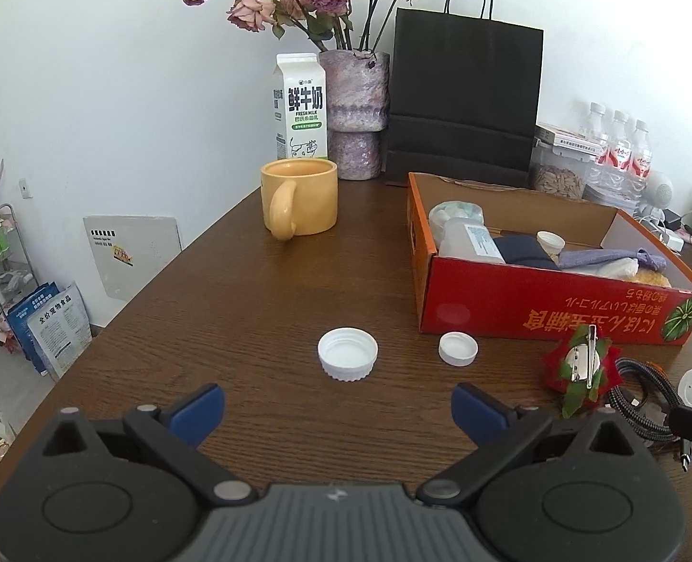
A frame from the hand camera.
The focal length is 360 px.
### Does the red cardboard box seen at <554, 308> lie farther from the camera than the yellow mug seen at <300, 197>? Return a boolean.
False

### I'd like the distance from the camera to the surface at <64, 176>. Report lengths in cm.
89.1 cm

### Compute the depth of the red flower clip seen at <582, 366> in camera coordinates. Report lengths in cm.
20.5 cm

